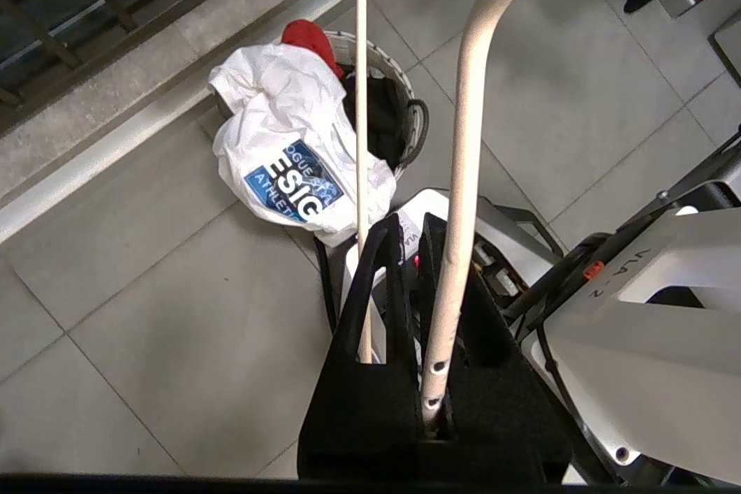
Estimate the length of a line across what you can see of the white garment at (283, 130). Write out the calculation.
Actual span: about 33.9 cm
Endpoints: (278, 45), (289, 224)
Span in the image = sqrt((289 - 278)^2 + (224 - 45)^2) = 179 px
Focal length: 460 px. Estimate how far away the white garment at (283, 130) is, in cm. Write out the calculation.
Depth = focal length * actual span / span in the image = 460 * 33.9 / 179 = 87.1 cm
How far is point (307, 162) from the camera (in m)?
0.879
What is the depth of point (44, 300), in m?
1.147
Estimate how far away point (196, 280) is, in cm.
121.0
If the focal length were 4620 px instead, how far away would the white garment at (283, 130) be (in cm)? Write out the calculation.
Depth = focal length * actual span / span in the image = 4620 * 33.9 / 179 = 875.0 cm
